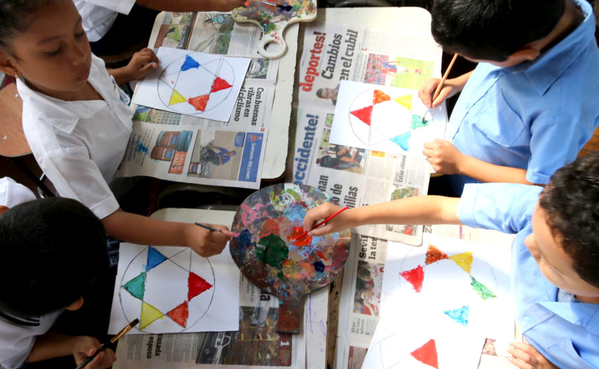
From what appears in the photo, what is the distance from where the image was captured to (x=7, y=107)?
1.43 meters

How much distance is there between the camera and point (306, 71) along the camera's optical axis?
1.18 m

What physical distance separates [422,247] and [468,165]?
0.23 m

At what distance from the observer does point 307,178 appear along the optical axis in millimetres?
1055

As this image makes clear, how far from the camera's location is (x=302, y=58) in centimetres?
120

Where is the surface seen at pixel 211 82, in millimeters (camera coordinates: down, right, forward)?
(-270, -230, 1152)

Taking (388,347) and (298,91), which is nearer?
(388,347)

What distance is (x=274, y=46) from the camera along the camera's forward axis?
119 cm

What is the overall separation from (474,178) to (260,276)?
588 millimetres

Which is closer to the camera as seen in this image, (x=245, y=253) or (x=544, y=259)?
(x=544, y=259)

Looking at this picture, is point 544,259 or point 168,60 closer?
point 544,259

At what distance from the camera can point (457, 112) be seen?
3.48 ft

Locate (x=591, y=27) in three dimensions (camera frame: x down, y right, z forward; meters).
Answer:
(-0.29, 0.54, 0.76)

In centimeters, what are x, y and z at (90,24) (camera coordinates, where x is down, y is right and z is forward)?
(-48, -63, 134)

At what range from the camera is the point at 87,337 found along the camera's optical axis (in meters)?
0.93

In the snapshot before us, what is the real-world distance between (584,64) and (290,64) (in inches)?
27.0

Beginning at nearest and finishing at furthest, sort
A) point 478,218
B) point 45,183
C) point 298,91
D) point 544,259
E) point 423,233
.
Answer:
point 544,259, point 478,218, point 423,233, point 298,91, point 45,183

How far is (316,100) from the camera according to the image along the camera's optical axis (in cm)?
114

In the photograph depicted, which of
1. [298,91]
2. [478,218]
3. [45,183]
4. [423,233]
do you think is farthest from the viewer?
[45,183]

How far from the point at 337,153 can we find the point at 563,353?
64cm

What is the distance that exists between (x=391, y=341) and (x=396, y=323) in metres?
0.04

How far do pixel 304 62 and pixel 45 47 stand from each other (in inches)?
23.8

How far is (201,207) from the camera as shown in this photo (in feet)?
3.58
